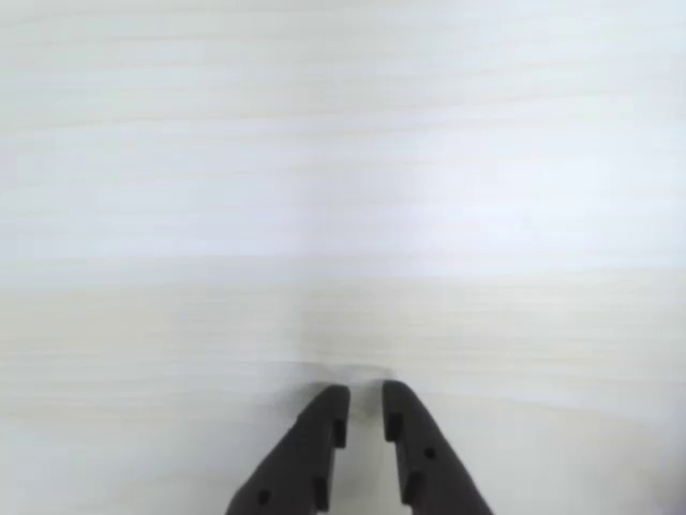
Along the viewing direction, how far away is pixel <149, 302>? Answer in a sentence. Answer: The range from the camera to pixel <149, 302> is 0.129 m.
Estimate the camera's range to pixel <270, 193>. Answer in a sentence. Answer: From where the picture was taken, pixel <270, 193> is about 0.125 m away.
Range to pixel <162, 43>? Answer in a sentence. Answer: Measured from the camera, pixel <162, 43> is 0.126 m away.
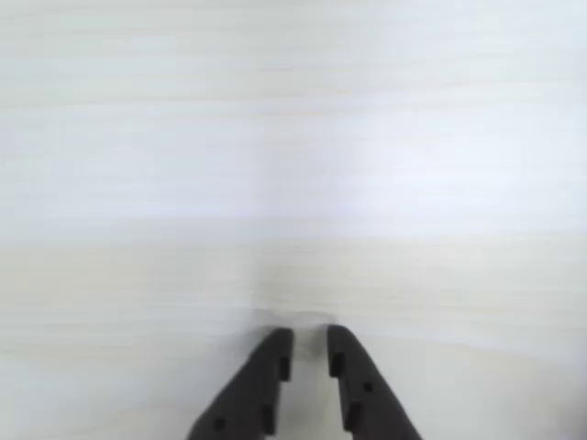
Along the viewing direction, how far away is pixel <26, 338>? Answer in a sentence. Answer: The range from the camera to pixel <26, 338> is 0.134 m.
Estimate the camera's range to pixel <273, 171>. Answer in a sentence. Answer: From where the picture was taken, pixel <273, 171> is about 0.125 m away.
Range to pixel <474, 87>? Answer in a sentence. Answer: Measured from the camera, pixel <474, 87> is 0.119 m away.
